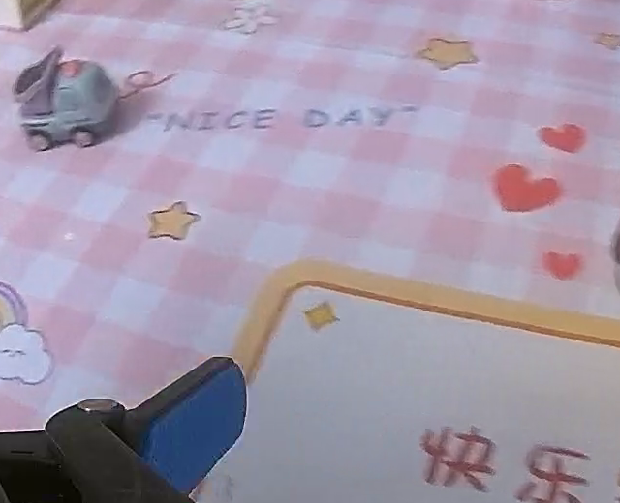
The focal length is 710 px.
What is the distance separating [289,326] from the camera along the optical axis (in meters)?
0.318

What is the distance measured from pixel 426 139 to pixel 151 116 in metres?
0.166

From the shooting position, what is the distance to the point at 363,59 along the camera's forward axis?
0.442 meters

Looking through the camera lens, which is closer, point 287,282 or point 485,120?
point 287,282

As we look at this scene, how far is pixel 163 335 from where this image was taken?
32.2 cm

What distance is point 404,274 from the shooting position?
32.9 cm

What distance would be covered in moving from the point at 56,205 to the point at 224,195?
0.097 metres

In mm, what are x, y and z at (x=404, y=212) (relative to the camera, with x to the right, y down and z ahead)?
(46, -19, 354)

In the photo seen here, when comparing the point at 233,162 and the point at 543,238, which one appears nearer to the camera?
the point at 543,238

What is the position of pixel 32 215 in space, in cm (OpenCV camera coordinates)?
(-15.5, -1.8, 38.2)

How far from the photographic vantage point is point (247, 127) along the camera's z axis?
0.410 m

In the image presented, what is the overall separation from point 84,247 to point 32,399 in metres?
0.088

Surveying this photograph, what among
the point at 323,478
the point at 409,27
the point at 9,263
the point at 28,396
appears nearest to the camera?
the point at 323,478

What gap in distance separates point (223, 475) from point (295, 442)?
3.2cm

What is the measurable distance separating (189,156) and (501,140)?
0.172 m

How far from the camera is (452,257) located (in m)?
0.332

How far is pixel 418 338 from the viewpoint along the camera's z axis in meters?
0.306

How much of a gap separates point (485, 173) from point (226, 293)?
0.146m

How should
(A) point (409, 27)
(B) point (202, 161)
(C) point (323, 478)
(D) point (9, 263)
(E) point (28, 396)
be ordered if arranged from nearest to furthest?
(C) point (323, 478), (E) point (28, 396), (D) point (9, 263), (B) point (202, 161), (A) point (409, 27)

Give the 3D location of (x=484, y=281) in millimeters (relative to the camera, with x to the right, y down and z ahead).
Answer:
(79, 14, 322)

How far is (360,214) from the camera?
35.6 centimetres

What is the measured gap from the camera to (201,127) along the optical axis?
41.6 cm

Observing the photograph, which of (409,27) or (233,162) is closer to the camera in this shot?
(233,162)
